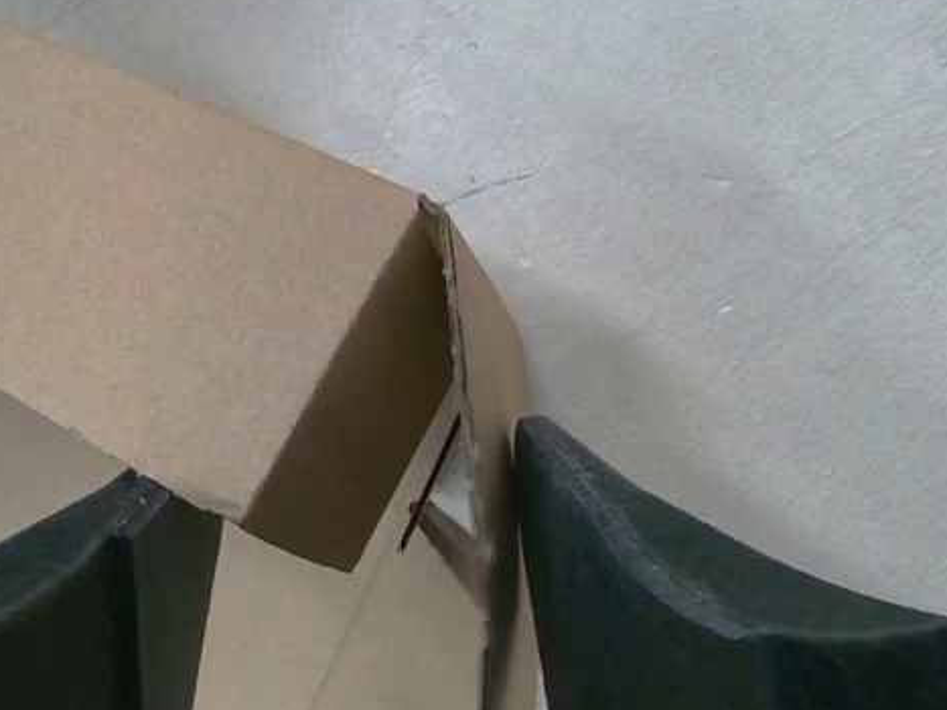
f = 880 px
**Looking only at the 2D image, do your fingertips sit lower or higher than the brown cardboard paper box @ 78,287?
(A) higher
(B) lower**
B

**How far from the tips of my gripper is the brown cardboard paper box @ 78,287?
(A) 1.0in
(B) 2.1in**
B

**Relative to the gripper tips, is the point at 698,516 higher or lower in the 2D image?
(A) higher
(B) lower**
B

